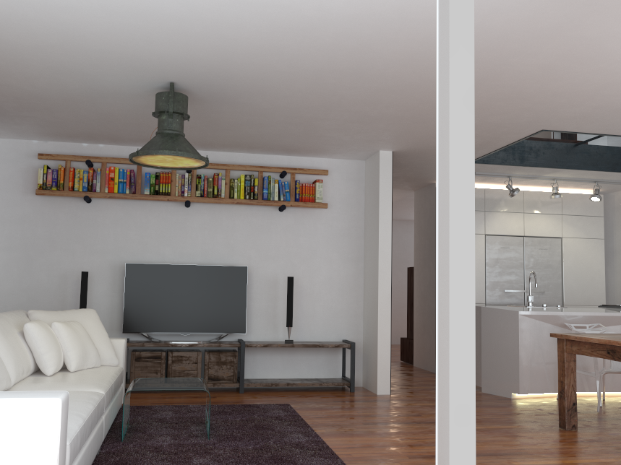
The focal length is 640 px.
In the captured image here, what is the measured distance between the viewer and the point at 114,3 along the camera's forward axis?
3355 millimetres

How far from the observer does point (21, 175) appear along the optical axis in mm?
6488

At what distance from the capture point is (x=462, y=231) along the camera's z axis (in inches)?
79.8

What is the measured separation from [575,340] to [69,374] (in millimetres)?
3721

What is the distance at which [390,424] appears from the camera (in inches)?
197

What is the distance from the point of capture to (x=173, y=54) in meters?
4.07

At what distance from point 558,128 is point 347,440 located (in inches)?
130

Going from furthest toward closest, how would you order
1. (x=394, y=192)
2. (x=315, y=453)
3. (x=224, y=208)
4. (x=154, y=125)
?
1. (x=394, y=192)
2. (x=224, y=208)
3. (x=154, y=125)
4. (x=315, y=453)

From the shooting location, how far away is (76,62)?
13.9 feet

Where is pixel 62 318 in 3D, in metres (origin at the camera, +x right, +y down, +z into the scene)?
(-1.94, 0.67, 5.01)

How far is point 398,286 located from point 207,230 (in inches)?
272

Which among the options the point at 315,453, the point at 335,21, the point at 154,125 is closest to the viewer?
the point at 335,21

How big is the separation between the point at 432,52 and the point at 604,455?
9.26 ft

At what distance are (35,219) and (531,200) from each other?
6.19m

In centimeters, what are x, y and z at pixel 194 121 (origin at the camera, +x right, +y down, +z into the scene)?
(-103, -99, 569)

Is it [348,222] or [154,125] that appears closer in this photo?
[154,125]

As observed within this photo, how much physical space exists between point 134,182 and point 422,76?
11.2ft

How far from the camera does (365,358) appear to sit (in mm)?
6925

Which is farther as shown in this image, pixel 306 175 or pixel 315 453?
pixel 306 175

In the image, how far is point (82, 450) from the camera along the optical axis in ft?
10.1

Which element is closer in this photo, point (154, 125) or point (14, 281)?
point (154, 125)

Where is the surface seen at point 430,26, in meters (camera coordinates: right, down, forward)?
(0.67, -1.15, 3.57)

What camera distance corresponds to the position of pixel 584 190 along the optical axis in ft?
29.4
